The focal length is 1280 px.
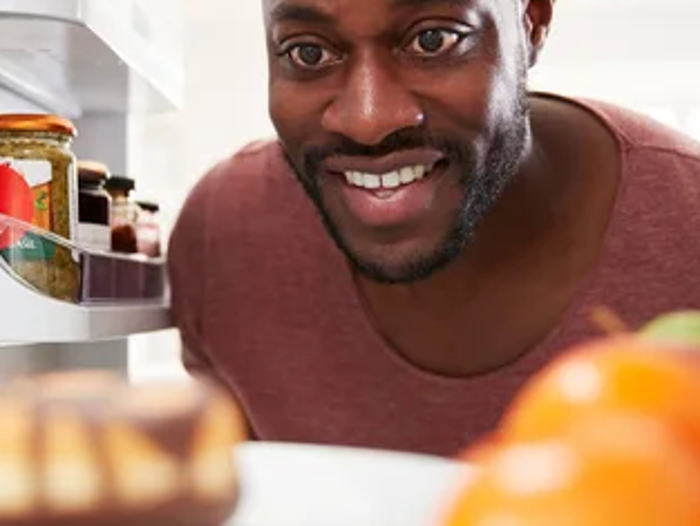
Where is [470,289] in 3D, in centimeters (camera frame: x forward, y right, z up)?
(165, 15, -3)

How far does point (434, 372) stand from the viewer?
1620mm

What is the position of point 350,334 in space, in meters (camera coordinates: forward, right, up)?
(1.65, 0.00, -0.09)

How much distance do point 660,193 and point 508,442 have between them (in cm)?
120

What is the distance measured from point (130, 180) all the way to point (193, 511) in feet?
3.76

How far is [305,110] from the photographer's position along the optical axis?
150cm

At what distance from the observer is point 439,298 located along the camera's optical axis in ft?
5.49

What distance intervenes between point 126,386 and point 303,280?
1.22 meters

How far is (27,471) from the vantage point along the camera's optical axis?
0.44m

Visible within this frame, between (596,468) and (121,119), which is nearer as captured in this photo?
(596,468)

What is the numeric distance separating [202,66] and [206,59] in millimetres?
30

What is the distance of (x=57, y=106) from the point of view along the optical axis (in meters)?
1.68

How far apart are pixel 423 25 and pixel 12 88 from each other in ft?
1.62

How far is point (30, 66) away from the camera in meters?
1.44

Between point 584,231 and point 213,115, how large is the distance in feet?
10.4

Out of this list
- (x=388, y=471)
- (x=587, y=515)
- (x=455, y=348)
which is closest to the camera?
(x=587, y=515)

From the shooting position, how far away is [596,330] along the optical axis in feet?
5.08

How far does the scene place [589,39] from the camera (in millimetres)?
4974

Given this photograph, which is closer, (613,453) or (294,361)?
(613,453)

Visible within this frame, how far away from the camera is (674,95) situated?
16.9 ft

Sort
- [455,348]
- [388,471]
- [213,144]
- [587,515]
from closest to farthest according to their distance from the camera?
[587,515], [388,471], [455,348], [213,144]

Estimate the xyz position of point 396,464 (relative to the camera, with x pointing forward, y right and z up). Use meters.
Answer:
(0.60, 0.02, -0.09)

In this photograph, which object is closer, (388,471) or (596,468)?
(596,468)
